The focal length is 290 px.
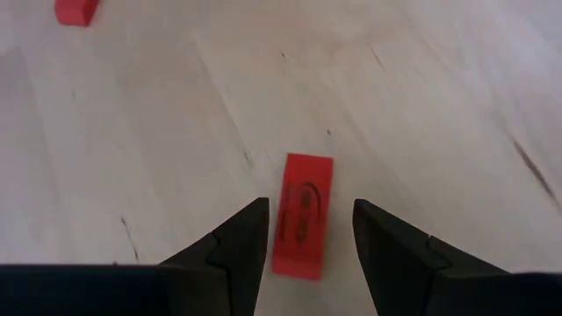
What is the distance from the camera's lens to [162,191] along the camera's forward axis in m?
0.13

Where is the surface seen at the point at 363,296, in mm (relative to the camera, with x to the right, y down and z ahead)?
(31, 53, 110)

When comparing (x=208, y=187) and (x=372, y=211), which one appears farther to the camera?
(x=208, y=187)

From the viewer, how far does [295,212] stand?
11.7 centimetres

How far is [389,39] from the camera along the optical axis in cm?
13.8

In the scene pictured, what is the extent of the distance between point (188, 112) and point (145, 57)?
0.152ft

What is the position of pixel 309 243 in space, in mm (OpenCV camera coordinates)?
(10, 33, 113)

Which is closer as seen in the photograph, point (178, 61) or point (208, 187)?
point (208, 187)

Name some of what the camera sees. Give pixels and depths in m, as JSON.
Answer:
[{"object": "small red block", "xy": [304, 201], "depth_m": 0.118}]

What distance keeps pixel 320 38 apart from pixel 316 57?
0.01 m

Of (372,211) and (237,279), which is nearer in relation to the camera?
(237,279)

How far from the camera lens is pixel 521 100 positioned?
121mm

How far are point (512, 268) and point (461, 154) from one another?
0.152 feet

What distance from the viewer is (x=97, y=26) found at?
0.17 m

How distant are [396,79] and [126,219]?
0.14 metres

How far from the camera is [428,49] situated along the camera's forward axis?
13.3 cm

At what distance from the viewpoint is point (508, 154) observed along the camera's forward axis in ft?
0.38

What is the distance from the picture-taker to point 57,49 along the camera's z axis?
0.17m
